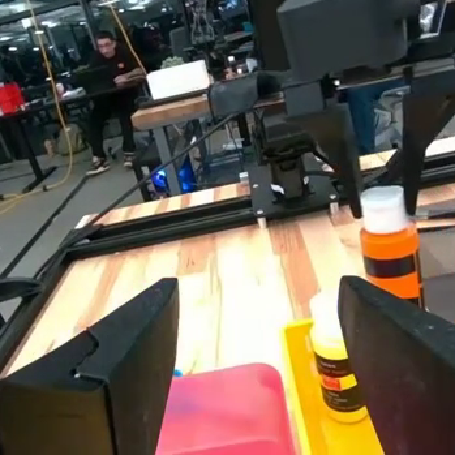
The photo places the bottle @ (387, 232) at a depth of 25.3 centimeters.
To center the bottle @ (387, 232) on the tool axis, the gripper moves 8.6 centimeters right and 3.6 centimeters down.
